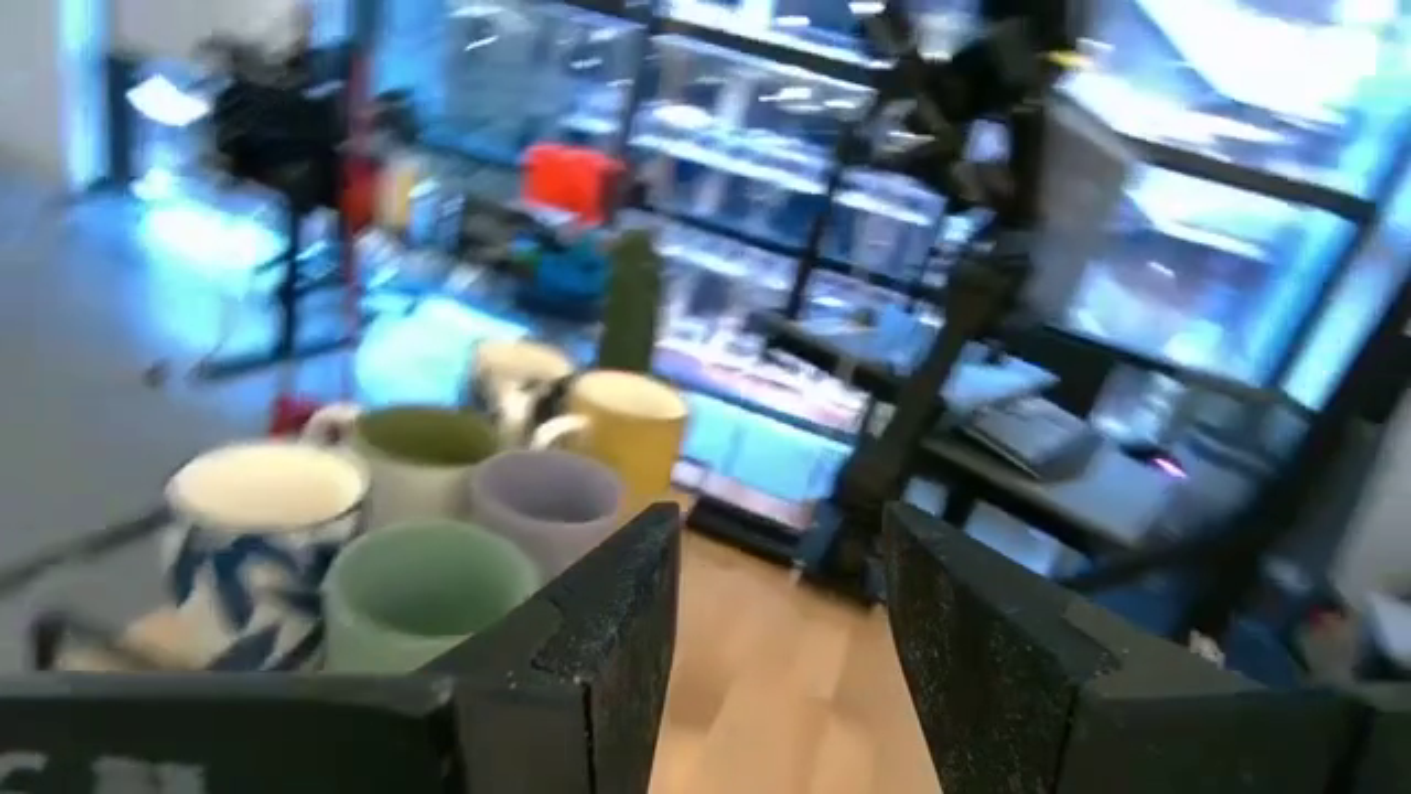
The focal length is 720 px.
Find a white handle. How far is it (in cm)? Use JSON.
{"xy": [565, 426], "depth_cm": 51.7}
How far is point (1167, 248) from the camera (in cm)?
302.3
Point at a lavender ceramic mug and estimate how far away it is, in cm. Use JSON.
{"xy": [545, 495], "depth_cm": 45.2}
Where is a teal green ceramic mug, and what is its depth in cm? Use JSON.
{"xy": [428, 581], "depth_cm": 34.9}
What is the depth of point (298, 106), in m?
2.181
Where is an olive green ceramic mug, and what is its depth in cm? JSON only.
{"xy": [419, 444], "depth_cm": 47.5}
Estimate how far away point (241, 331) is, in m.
2.899
